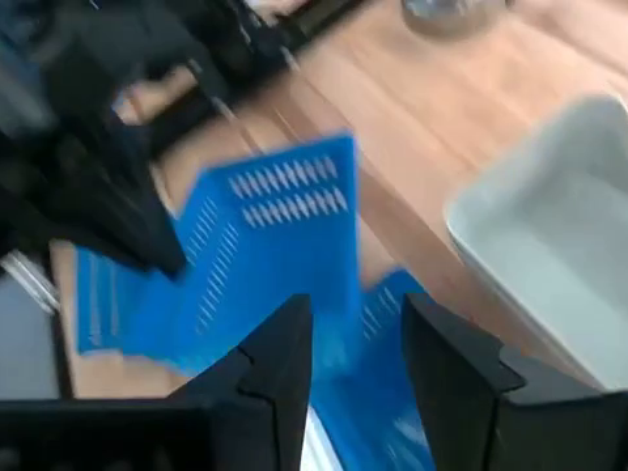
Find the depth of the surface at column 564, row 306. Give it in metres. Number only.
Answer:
0.320
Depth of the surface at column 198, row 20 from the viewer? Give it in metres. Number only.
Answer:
0.509
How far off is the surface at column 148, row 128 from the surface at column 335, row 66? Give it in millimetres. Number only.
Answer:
281
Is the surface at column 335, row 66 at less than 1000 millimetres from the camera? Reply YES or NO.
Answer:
YES
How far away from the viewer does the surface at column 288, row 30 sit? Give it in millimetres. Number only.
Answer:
585
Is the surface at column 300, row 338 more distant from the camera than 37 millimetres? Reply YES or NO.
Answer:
YES
